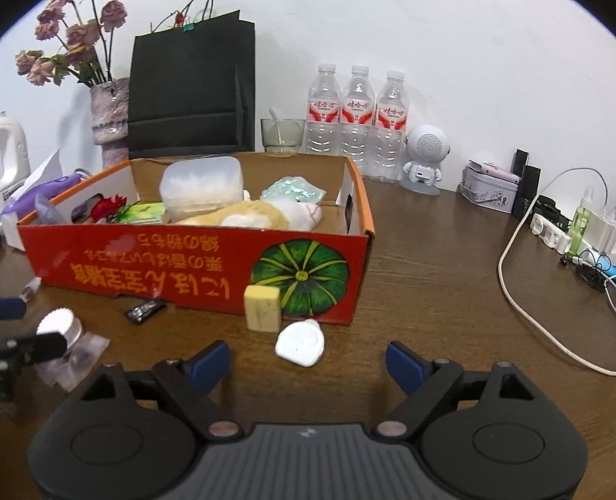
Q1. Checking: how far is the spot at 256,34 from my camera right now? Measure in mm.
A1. It's roughly 421 mm from the lens.

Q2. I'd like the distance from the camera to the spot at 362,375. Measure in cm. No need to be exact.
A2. Roughly 16 cm from the viewpoint.

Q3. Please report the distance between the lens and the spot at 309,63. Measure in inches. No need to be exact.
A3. Roughly 18 in.

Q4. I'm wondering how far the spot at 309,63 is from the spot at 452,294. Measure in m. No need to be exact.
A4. About 0.50 m.

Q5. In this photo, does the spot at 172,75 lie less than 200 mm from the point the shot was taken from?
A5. no

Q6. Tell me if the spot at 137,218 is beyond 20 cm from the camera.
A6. yes

